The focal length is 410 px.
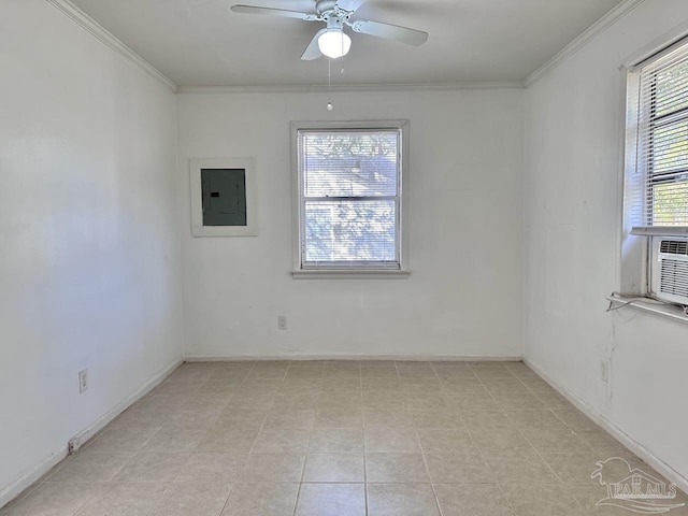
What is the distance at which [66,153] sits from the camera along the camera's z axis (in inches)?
87.4

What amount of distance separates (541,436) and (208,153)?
3.30 metres

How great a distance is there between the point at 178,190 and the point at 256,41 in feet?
5.09

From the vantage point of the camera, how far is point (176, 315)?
11.8 ft

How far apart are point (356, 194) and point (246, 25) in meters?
1.59

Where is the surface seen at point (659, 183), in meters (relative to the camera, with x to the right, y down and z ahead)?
(1.62, -0.38, 2.11)

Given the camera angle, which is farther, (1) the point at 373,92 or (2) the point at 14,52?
(1) the point at 373,92

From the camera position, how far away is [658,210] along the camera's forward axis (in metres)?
2.12

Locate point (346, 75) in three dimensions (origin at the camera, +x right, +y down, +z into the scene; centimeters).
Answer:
(2, -148, 334)

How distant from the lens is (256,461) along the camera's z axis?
2.12 metres

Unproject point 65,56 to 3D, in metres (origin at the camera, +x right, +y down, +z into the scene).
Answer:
(-1.51, -1.09, 2.23)

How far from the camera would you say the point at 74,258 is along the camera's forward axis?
2281 millimetres

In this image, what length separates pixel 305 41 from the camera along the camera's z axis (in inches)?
106

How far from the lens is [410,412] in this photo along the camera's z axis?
2684 millimetres

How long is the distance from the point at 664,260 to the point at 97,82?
337cm

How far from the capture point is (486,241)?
143 inches

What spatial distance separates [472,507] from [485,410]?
3.37 ft

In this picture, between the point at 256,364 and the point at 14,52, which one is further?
the point at 256,364

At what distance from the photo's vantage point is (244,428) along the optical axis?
2482 millimetres

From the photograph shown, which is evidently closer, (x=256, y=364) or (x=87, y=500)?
(x=87, y=500)

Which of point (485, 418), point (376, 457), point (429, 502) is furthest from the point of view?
point (485, 418)

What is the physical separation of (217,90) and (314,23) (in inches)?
56.9

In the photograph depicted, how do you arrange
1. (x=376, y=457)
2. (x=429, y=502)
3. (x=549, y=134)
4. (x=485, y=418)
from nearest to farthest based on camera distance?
(x=429, y=502), (x=376, y=457), (x=485, y=418), (x=549, y=134)
